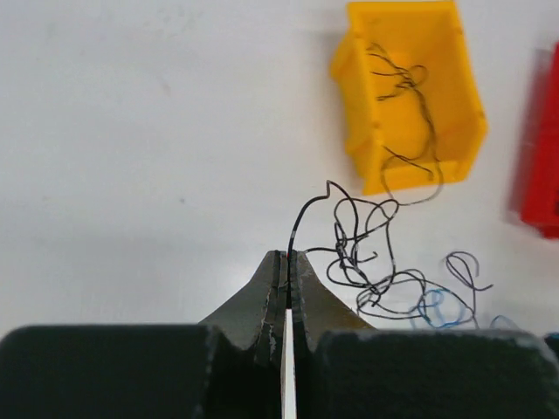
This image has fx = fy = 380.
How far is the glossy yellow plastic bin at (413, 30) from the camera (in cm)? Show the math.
Physical span ≈ 12.7 cm
Edges: (344, 103), (472, 79)
Apparent span = √((472 - 344)² + (103 - 79)²) = 130 px
Depth = focal length · physical span / apparent span = 380 · 12.7 / 130 = 37.1 cm
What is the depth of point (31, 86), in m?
0.363
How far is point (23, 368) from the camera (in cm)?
3.2
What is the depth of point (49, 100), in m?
0.364
